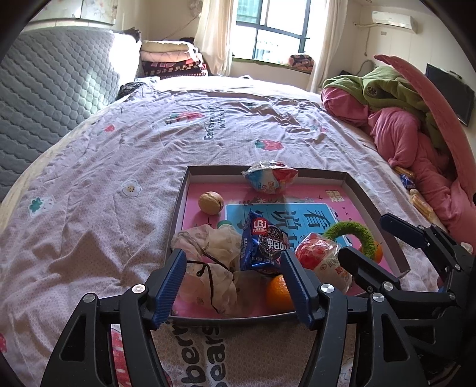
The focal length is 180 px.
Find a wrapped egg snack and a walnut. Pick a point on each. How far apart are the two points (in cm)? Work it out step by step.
Wrapped egg snack: pixel (269, 176), depth ≈ 25.2 cm
Walnut: pixel (210, 202), depth ≈ 23.2 cm
Difference in the image plane ≈ 8.7 cm
Depth difference = 25.2 - 23.2 = 2.0 cm
Total distance = √(difference in the image plane² + depth difference²) = √(8.7² + 2.0²) = 8.9 cm
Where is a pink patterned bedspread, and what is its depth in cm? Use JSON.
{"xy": [119, 155], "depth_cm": 32.1}
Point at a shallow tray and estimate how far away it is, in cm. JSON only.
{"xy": [178, 208], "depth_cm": 22.4}
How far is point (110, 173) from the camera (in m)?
0.275
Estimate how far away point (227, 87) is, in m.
0.903
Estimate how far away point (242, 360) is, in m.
0.119
